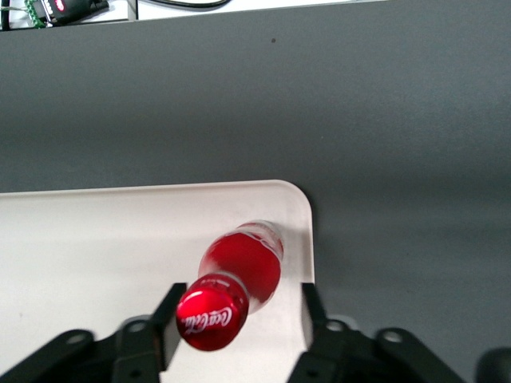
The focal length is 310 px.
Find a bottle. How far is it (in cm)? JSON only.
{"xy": [236, 282], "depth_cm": 13.1}
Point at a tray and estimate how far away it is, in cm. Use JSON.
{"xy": [91, 258], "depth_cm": 31.8}
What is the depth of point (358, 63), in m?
0.303
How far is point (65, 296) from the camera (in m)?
0.319
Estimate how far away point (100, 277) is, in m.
0.317
